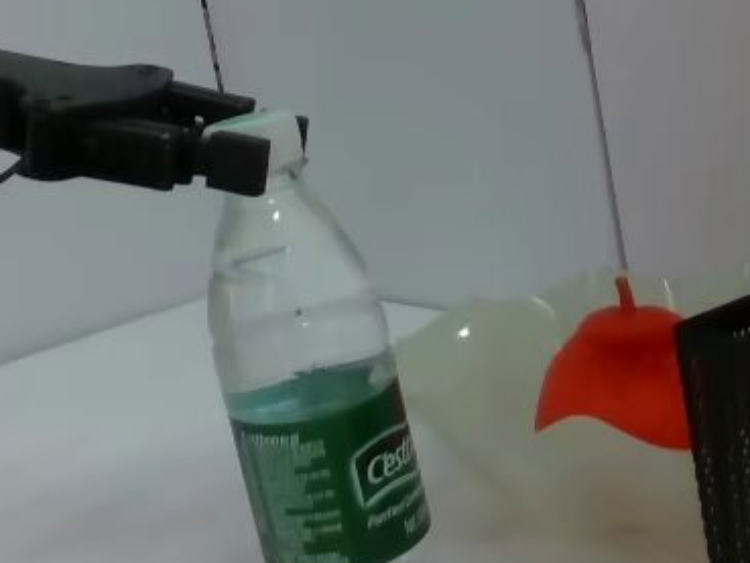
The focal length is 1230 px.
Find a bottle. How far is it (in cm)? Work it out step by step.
Location: (299, 324)
Edge pixels: (224, 393), (391, 355)
Size in pixels = sqrt((391 - 224)^2 + (393 - 355)^2) = 171 px
Actual size ≈ 5.6 cm
Depth = focal length * actual size / size in pixels = 1230 * 5.6 / 171 = 40.3 cm
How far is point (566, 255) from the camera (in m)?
0.724
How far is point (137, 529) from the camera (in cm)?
55.8
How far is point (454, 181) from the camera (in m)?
0.792
